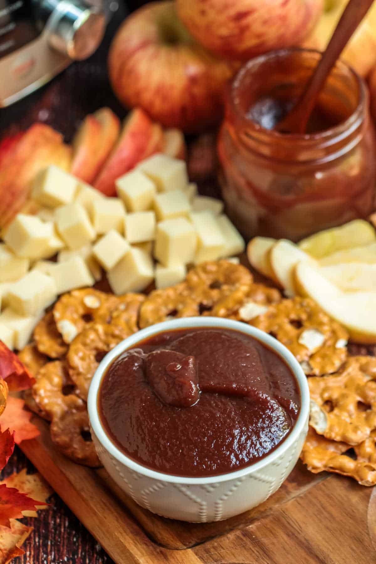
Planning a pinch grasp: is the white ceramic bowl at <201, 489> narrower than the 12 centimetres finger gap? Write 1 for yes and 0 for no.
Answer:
1
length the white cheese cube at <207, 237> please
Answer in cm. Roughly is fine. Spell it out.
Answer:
three centimetres
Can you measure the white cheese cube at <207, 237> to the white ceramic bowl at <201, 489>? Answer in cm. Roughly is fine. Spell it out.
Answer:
eighteen centimetres
